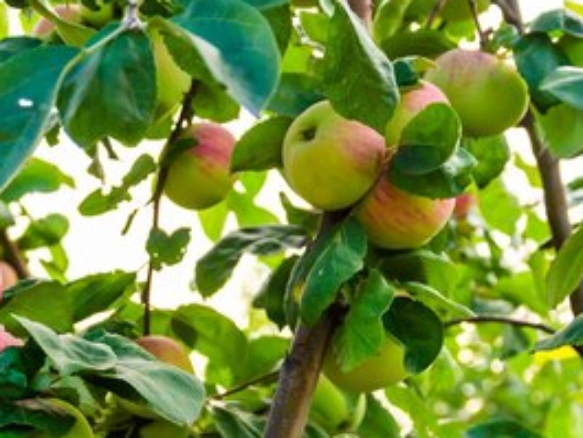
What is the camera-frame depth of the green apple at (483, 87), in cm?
125.6
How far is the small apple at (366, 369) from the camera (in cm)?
125.3
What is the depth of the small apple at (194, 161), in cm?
135.7
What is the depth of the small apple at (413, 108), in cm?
114.5
